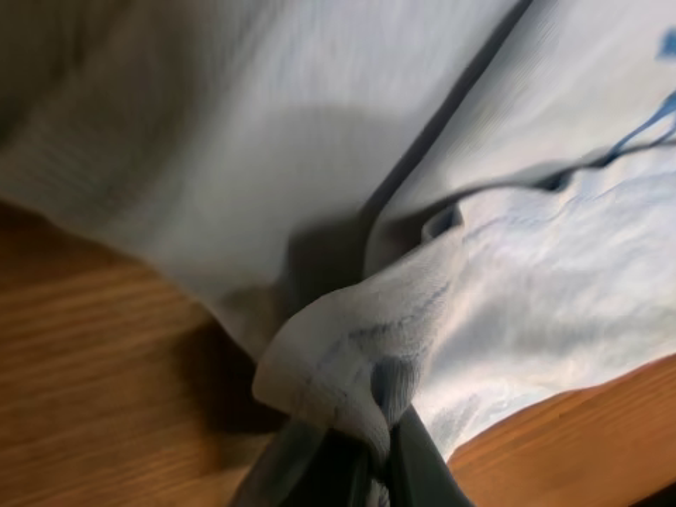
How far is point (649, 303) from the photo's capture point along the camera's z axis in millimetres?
161

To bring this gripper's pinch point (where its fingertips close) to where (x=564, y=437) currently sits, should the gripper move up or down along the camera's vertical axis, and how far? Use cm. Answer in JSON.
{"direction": "down", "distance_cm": 5.2}

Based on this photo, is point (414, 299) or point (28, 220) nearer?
point (28, 220)

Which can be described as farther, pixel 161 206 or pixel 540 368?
pixel 540 368

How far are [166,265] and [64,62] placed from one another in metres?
0.040

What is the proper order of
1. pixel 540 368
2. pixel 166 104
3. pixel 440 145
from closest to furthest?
pixel 166 104 < pixel 440 145 < pixel 540 368

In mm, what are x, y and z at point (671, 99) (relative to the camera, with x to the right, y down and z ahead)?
(88, -41, 112)

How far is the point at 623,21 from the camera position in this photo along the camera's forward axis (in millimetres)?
94

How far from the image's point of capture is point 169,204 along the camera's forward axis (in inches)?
3.45

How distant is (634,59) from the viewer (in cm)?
10.1

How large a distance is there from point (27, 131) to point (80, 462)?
0.280ft

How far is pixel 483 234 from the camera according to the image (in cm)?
11.7

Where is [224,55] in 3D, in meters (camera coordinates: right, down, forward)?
(-0.018, -0.032, 0.076)

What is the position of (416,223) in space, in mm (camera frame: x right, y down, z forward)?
(19, -7, 110)

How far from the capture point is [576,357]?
0.162 m

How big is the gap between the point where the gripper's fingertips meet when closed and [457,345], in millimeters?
51

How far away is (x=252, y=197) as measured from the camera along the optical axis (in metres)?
0.093

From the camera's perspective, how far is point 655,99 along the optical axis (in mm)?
110

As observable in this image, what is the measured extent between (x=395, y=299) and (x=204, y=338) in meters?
0.046

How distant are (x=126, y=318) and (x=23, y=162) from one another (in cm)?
3.7

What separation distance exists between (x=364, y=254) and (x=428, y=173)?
2.5 cm

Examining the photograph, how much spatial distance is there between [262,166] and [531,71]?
60mm

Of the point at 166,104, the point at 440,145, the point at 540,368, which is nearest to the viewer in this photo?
the point at 166,104

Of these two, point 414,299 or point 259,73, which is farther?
point 414,299

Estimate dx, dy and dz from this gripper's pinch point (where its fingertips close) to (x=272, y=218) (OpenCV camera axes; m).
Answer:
(-0.022, -0.041, 0.003)

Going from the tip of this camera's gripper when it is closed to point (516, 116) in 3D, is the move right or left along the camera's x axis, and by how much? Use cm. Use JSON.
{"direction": "right", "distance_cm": 3.2}

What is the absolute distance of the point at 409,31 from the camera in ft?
0.276
